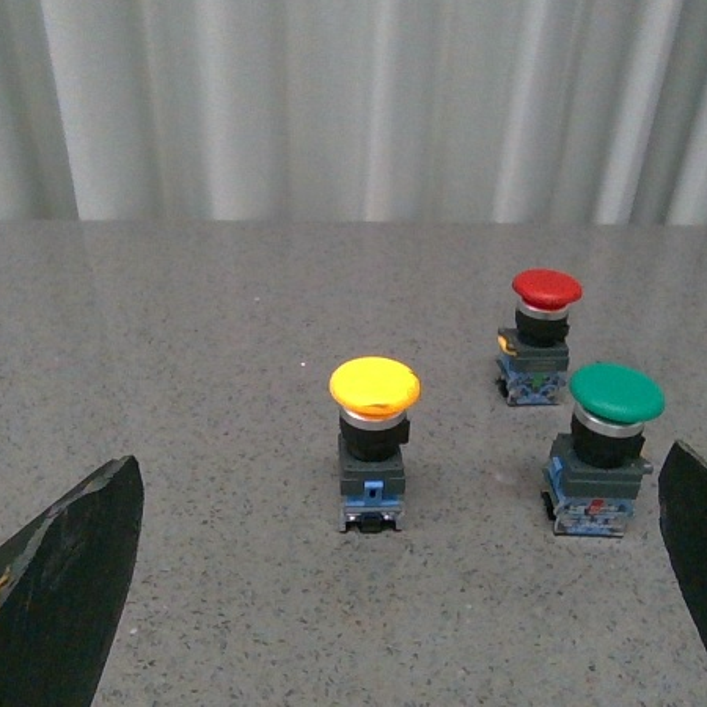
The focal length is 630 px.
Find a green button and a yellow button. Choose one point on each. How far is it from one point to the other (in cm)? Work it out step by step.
Green button: at (618, 393), depth ≈ 25.2 cm
Yellow button: at (373, 385), depth ≈ 26.5 cm
Offset across the image ≈ 9.8 cm
Depth offset = 26.5 - 25.2 = 1.3 cm
Straight-line distance = sqrt(offset across the image^2 + depth offset^2) = sqrt(9.8^2 + 1.3^2) = 9.9 cm
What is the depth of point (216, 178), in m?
0.658
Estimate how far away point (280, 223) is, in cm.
68.7
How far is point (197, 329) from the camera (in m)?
0.462
